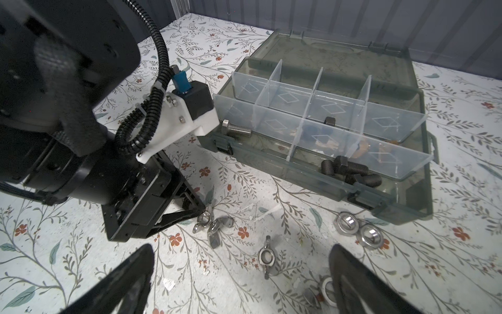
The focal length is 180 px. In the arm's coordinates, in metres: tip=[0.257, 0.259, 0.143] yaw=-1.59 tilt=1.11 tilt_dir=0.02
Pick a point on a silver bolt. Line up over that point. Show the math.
Silver bolt: pixel (230, 130)
Where the gripper would land: (249, 275)
Gap right in the picture ≈ -0.024 m
Gap up in the picture ≈ 0.191 m
Picture right, in the arm's axes = (cos(yaw), sin(yaw)) = (cos(-1.59), sin(-1.59)) = (-0.019, -1.000)
Picture up, in the arm's axes = (-sin(yaw), cos(yaw)) = (1.000, -0.019)
Move = gap right · picture right + gap up · picture up = -0.024 · (-0.019, -1.000) + 0.191 · (1.000, -0.019) = (0.191, 0.020) m
Goal = tip + move = (0.257, 0.259) + (0.191, 0.020) = (0.448, 0.279) m
Length of the move = √(0.191² + 0.020²) = 0.192 m
Already lined up (within 0.02 m)? 0.192 ≥ 0.02, so no
